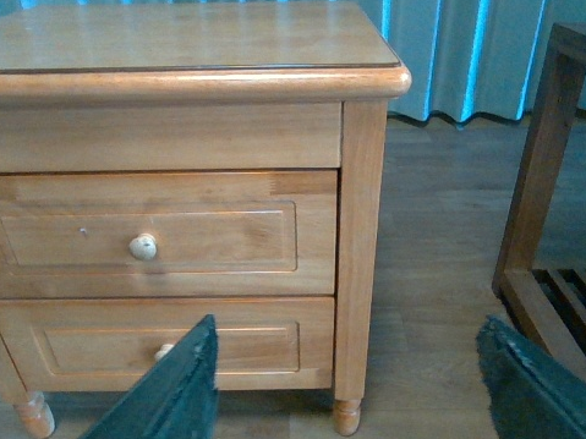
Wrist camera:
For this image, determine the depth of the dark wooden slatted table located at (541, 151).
744 mm

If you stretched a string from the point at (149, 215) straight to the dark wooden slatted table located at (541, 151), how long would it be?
600 mm

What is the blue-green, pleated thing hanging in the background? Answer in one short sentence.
It is a curtain.

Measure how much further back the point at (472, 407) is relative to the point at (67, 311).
165 mm

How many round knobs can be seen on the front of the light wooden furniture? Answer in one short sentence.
There are two round knobs.

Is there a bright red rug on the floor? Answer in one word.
No

